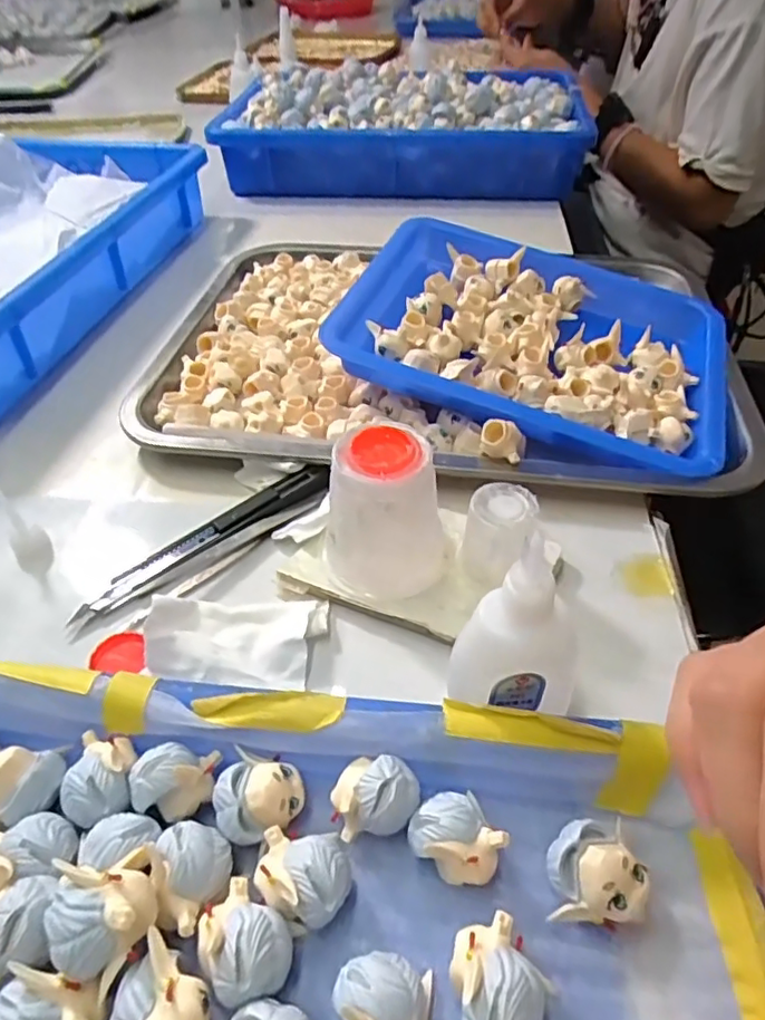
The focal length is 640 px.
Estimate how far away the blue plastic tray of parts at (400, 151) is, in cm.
68.7
